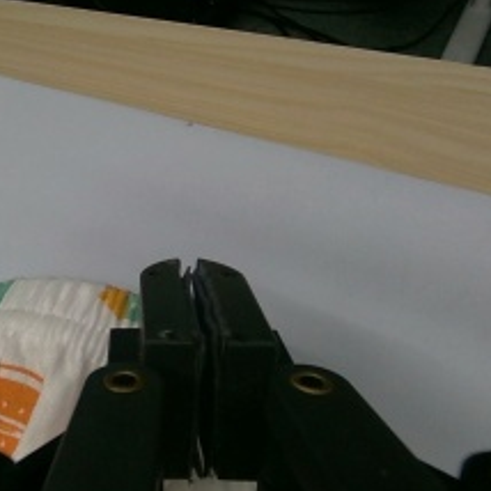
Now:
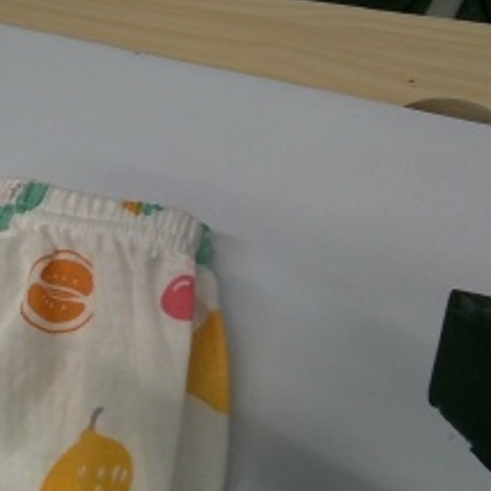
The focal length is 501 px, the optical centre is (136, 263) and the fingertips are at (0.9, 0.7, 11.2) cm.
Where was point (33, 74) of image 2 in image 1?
[62, 147]
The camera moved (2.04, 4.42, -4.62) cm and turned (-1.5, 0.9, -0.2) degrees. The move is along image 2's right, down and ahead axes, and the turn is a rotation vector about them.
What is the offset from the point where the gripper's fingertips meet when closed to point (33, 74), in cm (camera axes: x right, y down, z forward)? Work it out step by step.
Match in image 1: (62, 147)
Lens distortion: small
Without the rotation = (62, 147) rotated by (1.5, -0.9, 0.2) degrees = (54, 133)
Parallax in y = 133 - 74 = 59 px
Pixels from centre = 133 - 263 = -130 px
Depth = (focal length · move down - pixels from centre · move ahead) / parallax = (501 · 4.42 - (-130) · (-4.62)) / 59 = (2214.42 - 600.6) / 59 = 1613.82 / 59 = 27.4 cm
Right of the camera = (x - centre x) · depth / focal length = (33 - 136) · 27.4 / 501 = -5.6 cm
Down from the camera = (y - centre y) · depth / focal length = (74 - 263) · 27.4 / 501 = -10.3 cm
Offset = (right, down, depth) - fingertips = (-5.6, -10.3, 27.4) - (0.9, 0.7, 11.2) = (-6.5, -11.0, 16.2) cm
Between the fingers? no
